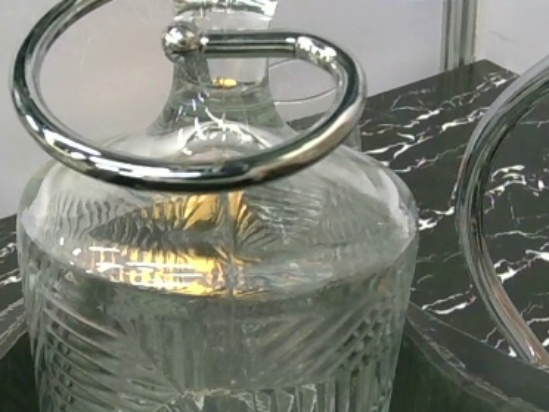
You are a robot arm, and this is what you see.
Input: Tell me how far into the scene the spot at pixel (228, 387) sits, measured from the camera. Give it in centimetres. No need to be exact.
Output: About 8 cm
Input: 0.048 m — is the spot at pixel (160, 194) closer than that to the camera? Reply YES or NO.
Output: NO
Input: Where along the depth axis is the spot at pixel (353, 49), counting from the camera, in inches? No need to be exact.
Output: About 30 in
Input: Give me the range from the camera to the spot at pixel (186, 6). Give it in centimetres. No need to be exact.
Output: About 9 cm
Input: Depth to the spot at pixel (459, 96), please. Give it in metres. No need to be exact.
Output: About 0.73 m
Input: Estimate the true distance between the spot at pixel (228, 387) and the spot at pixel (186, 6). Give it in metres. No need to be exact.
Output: About 0.06 m
